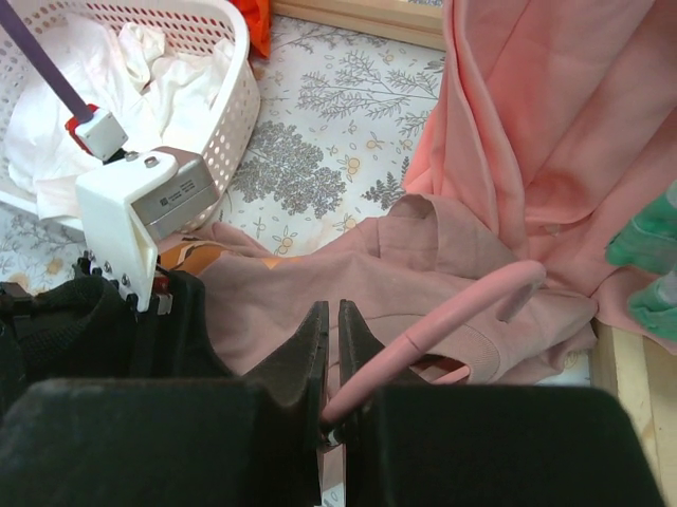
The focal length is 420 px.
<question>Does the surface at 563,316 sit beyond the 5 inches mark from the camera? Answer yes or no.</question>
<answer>Yes.</answer>
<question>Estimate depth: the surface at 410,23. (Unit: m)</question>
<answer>0.383 meters.</answer>
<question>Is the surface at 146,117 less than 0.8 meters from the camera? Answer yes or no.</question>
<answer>Yes.</answer>
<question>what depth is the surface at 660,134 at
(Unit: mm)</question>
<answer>233 millimeters.</answer>
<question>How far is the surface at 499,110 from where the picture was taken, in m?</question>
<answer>0.261 meters.</answer>
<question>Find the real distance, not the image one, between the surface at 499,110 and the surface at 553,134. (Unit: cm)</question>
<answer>3.7 centimeters.</answer>
